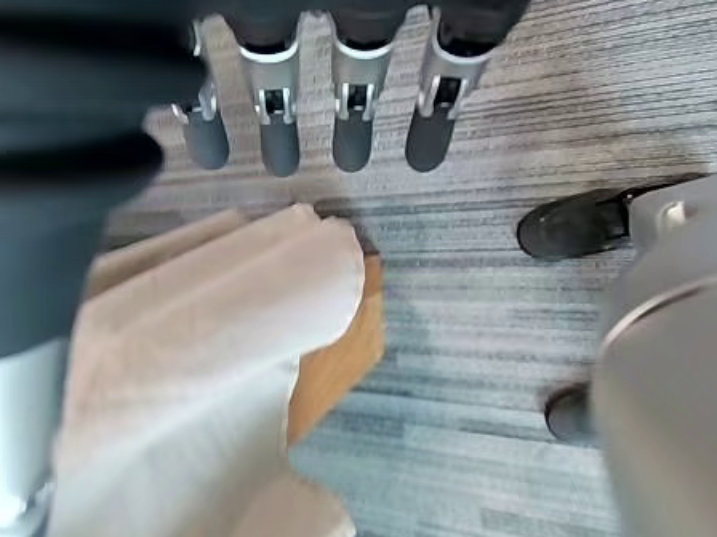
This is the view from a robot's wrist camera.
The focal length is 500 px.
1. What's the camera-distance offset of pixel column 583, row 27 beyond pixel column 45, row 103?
0.489 m
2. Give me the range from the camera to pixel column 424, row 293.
0.652 m
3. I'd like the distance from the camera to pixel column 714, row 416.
0.163 m
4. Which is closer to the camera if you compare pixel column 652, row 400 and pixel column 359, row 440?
Pixel column 652, row 400
